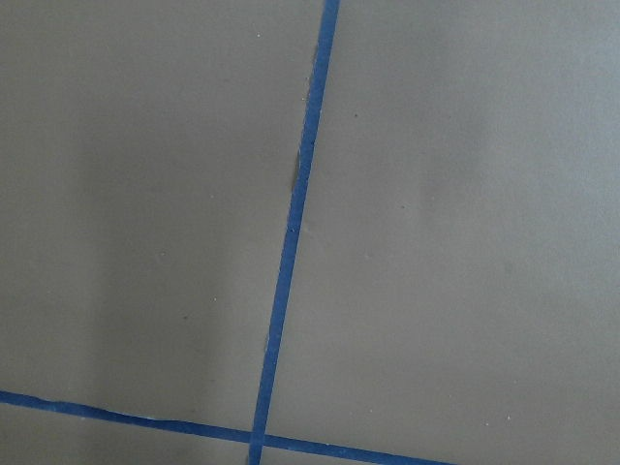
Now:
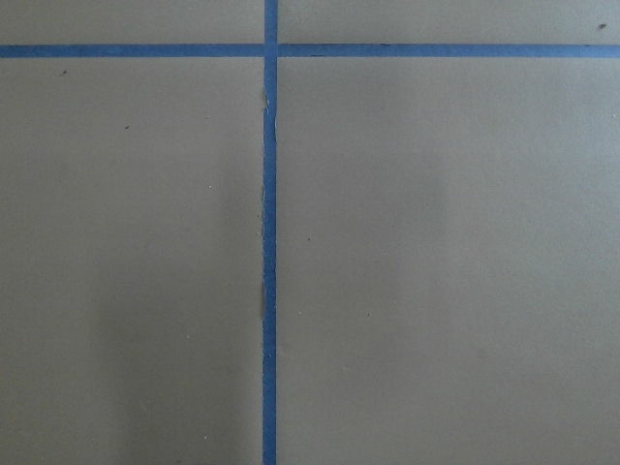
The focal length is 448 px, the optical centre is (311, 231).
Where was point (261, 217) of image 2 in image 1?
[308, 81]
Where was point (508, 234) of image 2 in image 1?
[568, 149]
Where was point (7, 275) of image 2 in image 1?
[25, 96]
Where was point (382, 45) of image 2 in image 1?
out of view
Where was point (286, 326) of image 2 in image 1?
[315, 204]
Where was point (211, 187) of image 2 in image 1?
[259, 36]
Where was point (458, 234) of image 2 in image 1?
[516, 139]
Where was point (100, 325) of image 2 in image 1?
[121, 167]
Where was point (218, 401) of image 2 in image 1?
[233, 266]
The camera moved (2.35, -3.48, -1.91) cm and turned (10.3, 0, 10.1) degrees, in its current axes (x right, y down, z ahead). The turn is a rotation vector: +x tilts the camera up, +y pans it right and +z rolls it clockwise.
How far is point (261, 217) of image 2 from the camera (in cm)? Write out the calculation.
In image 1: (308, 81)
Lens distortion: small
Corrected for the turn = (308, 81) rotated by (-10.3, 0, -10.1) degrees = (290, 169)
Shift in y = 169 − 217 = -48 px
Pixels from centre = 169 − 231 = -62 px
Depth = (focal length × move down − pixels from centre × move ahead) ÷ shift = (448 × (-3.48) − (-62) × (-1.91)) ÷ (-48) = (-1559.04 − 118.42) ÷ (-48) = -1677.46 ÷ (-48) = 34.9 cm
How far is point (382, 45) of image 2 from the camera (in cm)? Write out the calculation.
In image 1: out of view, so can't triangulate
Estimated depth ≈ 34.7 cm
